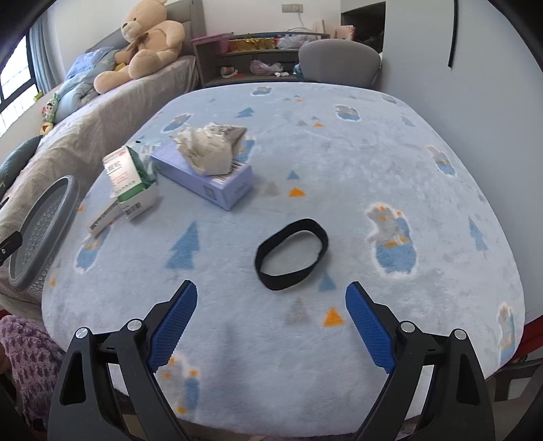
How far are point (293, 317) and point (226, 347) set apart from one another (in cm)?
5.5

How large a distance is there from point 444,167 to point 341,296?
0.981ft

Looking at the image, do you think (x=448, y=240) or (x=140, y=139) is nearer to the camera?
(x=448, y=240)

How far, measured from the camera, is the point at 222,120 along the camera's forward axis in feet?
1.12

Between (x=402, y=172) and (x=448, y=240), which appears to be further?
(x=402, y=172)

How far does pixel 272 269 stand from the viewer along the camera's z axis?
0.17m

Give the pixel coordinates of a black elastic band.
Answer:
[292, 254]

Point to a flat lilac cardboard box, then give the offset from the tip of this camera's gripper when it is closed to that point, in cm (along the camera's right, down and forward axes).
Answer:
(217, 183), offset (-5.2, -7.7, 5.9)

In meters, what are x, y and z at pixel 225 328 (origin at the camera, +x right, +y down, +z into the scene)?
(-0.035, 0.076, 0.140)

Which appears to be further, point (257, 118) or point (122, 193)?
point (257, 118)

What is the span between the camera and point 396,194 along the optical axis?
214mm

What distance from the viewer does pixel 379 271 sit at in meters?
0.16

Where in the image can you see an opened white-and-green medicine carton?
[131, 180]

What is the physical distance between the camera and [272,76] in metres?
1.03

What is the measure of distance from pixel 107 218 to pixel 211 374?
0.723 feet

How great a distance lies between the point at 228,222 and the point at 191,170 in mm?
70

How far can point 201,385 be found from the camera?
112 millimetres

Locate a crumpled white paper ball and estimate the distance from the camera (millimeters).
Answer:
(207, 149), 176 millimeters

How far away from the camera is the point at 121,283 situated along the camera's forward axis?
162 mm

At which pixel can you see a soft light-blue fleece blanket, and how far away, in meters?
(339,163), 0.249 meters

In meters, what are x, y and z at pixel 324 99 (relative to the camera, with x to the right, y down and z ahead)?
(0.119, -0.287, 0.395)

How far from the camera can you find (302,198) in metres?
0.21

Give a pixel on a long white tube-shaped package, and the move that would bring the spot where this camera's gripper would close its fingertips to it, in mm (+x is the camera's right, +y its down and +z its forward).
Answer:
[104,221], offset (-215, -45, 72)
